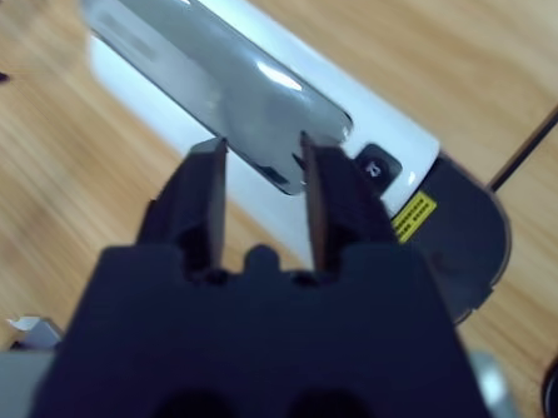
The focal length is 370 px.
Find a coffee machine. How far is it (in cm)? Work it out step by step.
Location: (227, 91)
Edges: (237, 203), (336, 65)
Size in the image = √((336 − 237)² + (203 − 65)²) = 170 px
Physical size ≈ 9.3 cm
Depth = focal length × physical size ÷ size in the image = 370 × 9.3 ÷ 170 = 20.2 cm
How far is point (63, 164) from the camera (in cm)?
45.0
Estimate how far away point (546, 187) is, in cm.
35.8
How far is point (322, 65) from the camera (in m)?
0.20
